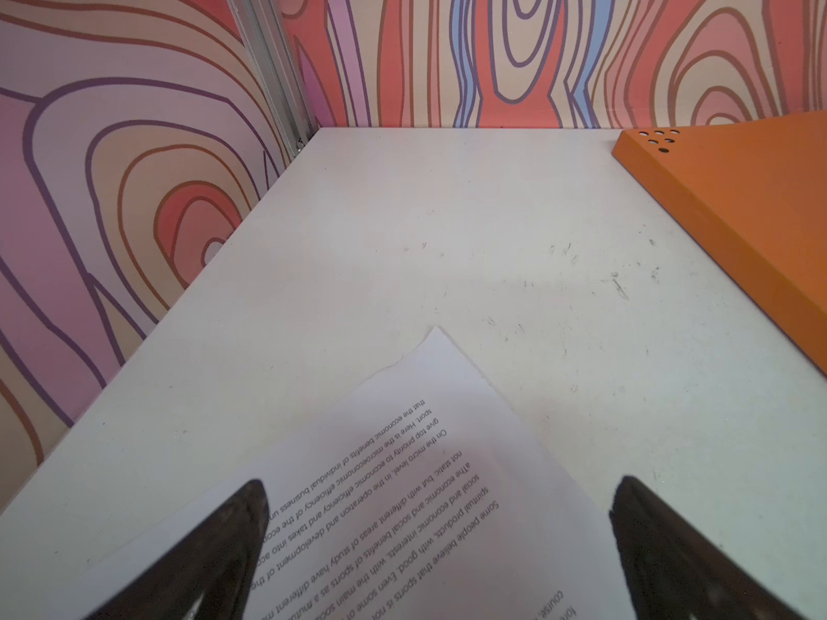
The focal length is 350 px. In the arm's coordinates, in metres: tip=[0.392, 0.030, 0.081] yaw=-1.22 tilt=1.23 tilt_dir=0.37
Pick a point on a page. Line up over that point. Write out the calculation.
Page: pixel (432, 517)
Spot straight below the gripper: (446, 558)
Offset right in the image: about -0.005 m
Offset up in the image: about 0.015 m
Image right, in the arm's axes = (cos(yaw), sin(yaw)) = (cos(-1.22), sin(-1.22)) = (0.344, -0.939)
Image up, in the arm's axes = (-sin(yaw), cos(yaw)) = (0.939, 0.344)
Move = offset right * image right + offset up * image up = -0.005 * (0.344, -0.939) + 0.015 * (0.939, 0.344) = (0.012, 0.010) m
New position = tip + move = (0.392, 0.030) + (0.012, 0.010) = (0.404, 0.040) m
Length of the move = sqrt(0.012^2 + 0.010^2) = 0.016 m
Lined up already (within 0.02 m)? 0.016 < 0.02, so yes
